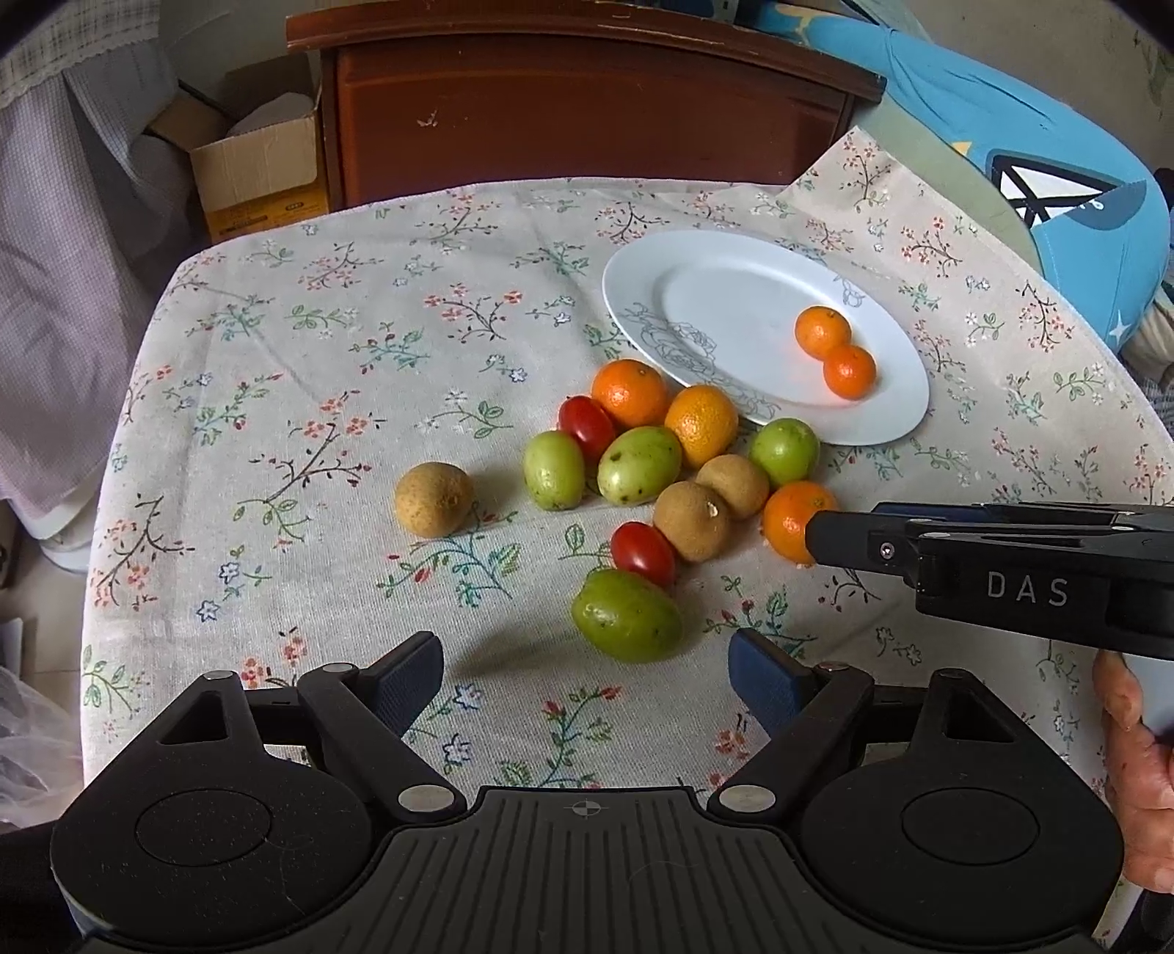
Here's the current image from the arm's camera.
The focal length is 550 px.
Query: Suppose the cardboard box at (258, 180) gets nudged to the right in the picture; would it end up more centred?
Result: yes
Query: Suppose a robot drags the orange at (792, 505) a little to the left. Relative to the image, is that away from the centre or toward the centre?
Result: toward the centre
